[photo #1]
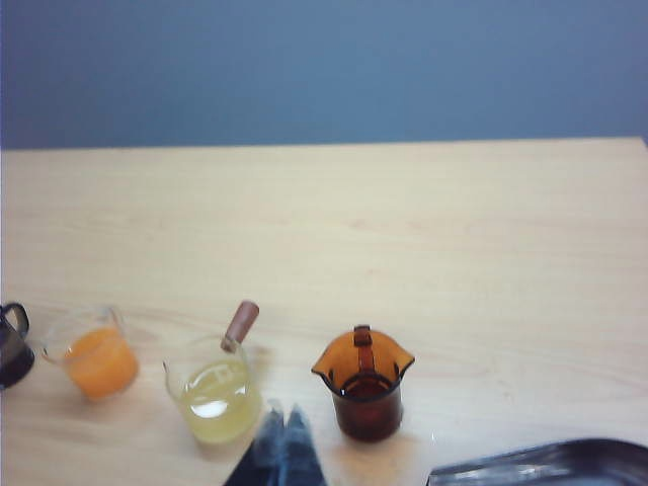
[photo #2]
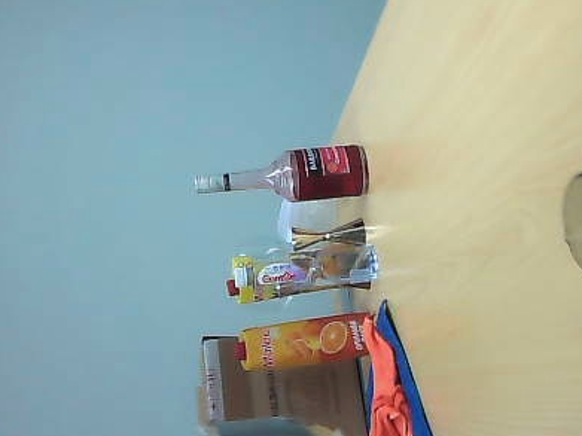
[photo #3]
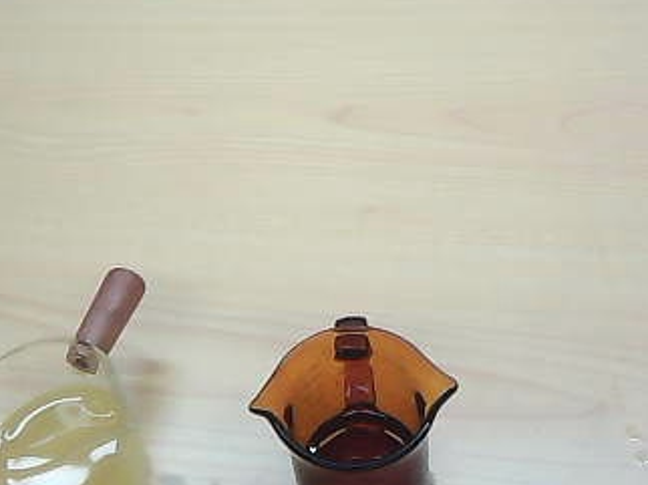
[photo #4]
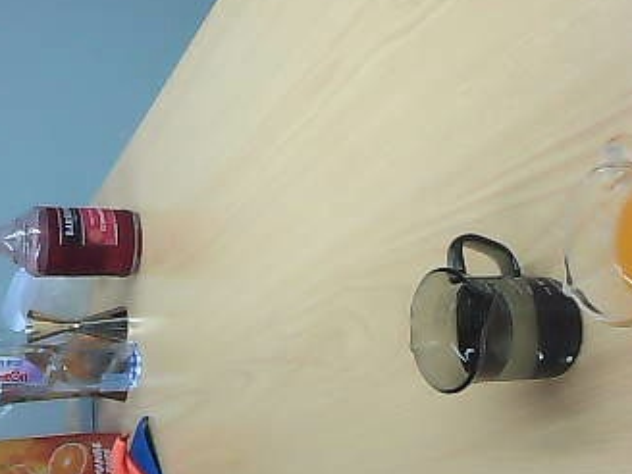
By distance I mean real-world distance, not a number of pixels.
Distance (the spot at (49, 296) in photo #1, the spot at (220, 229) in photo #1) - 7.9 in
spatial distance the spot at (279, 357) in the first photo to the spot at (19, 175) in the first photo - 24.8 in
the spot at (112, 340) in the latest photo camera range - 46.4 in
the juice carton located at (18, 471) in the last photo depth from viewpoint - 44.8 in
